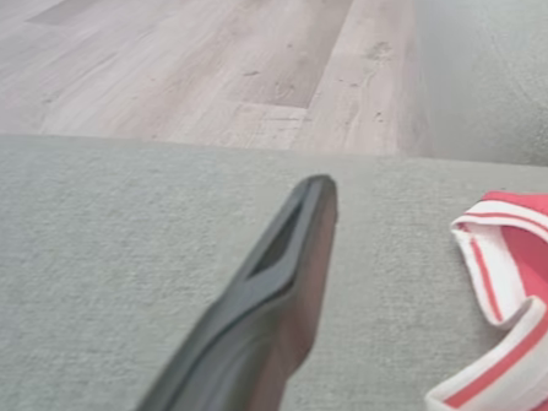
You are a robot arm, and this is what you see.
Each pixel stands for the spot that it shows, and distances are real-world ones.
Compute the norm of the vector from the spot at pixel <456, 216> to the spot at pixel <159, 128>. A rough figure will do. Answer in a sentence.
Answer: It comes to 915mm.
In terms of distance from the camera, by what margin does the spot at pixel <159, 128> exceed the spot at pixel <102, 216>? A rough figure will do. Tell me briefly.
Answer: 838mm behind.
Quick one: depth of the spot at pixel <378, 211>? A rough figure will do. Answer in a sentence.
Answer: It's roughly 299mm from the lens.
Nearer to camera: the spot at pixel <450, 320>, or the spot at pixel <106, 122>? Answer in a sentence.
Answer: I'd say the spot at pixel <450, 320>.
From the camera's point of view, which is nearer: the spot at pixel <456, 216> or the spot at pixel <123, 55>? Tell me briefly.
Answer: The spot at pixel <456, 216>.
Measure the straight-line distance from the spot at pixel <123, 55> to the spot at pixel <378, 211>. A rough figure will do. Tell me briefly.
Answer: Roughly 1233mm in a straight line.
The spot at pixel <106, 122> to the spot at pixel <102, 216>, how far? A rough figure will do. Tell me briefly.
Answer: Approximately 893mm.
